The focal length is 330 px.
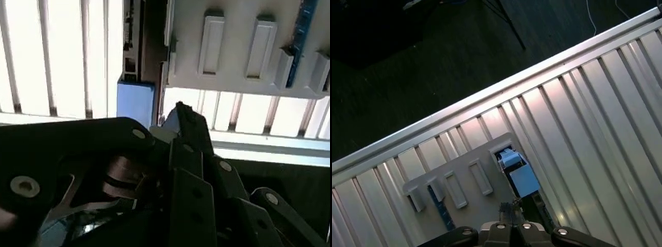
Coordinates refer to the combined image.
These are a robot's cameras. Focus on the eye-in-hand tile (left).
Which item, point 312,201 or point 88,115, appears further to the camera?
point 312,201

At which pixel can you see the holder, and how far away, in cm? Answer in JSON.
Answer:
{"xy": [247, 1], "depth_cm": 30.5}

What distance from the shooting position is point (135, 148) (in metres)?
0.105

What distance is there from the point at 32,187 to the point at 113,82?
285mm

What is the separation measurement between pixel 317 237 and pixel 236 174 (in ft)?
0.113

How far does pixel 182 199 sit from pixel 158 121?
0.371 feet

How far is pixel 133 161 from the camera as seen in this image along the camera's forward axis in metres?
0.107

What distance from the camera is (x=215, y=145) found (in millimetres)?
387

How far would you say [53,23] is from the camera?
326mm

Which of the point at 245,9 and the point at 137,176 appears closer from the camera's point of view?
the point at 137,176

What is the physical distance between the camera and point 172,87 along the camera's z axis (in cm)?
35.1

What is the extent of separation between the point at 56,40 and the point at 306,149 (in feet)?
0.981

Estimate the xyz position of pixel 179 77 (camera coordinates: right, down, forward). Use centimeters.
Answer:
(1.5, -4.6, 34.1)

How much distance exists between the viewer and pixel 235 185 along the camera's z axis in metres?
0.115

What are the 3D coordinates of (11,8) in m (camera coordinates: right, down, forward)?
(-0.145, -0.109, 0.320)

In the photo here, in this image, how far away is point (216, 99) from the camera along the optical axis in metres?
0.358

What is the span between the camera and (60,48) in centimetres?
33.7

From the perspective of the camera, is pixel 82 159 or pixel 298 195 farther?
pixel 298 195
